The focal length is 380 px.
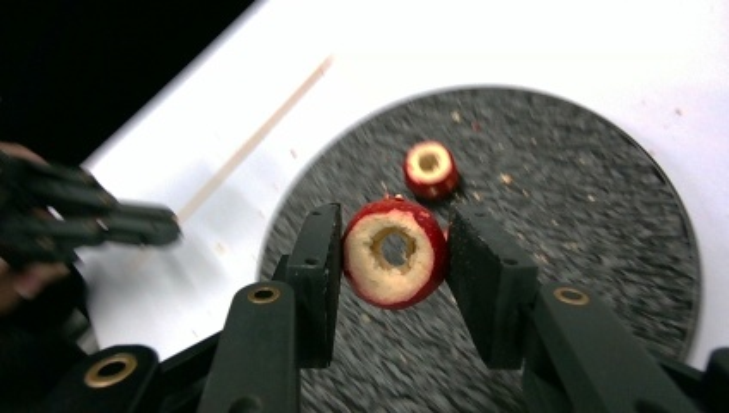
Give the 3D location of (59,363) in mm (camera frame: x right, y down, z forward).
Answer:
(-225, 117, 274)

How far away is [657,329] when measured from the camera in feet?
0.444

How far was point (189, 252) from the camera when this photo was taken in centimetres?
29.1

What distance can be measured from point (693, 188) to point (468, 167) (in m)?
0.103

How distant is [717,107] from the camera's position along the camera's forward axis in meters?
0.185

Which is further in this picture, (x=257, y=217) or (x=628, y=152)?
(x=257, y=217)

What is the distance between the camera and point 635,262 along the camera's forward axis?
0.151 metres

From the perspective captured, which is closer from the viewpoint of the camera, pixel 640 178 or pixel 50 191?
pixel 640 178

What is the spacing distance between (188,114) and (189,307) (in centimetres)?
23.7

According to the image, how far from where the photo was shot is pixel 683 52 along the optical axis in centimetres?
20.7

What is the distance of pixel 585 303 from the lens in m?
0.064

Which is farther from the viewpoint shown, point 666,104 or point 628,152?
point 666,104

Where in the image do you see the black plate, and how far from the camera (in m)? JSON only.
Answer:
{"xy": [594, 250], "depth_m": 0.163}

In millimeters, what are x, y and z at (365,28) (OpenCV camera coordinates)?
(2, -167, 351)

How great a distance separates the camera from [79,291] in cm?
32.2

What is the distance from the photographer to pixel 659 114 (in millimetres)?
195

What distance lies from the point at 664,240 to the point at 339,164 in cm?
17.3

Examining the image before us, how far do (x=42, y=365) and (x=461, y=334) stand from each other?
0.979 ft
